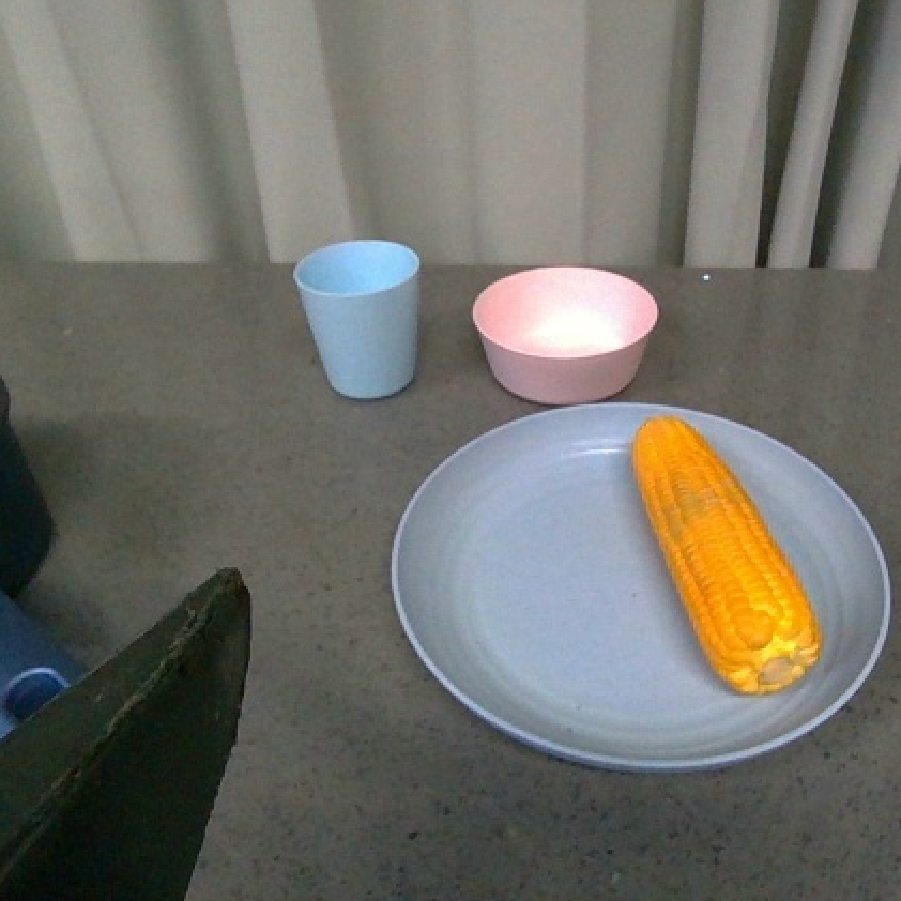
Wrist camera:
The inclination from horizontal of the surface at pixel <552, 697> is 4°.
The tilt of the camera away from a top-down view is 53°.
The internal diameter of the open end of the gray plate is 8.4 inches.
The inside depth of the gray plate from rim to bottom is 0.9 inches.
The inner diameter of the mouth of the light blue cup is 2.8 inches.
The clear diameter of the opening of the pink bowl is 4.2 inches.
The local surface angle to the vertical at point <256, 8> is 3°.
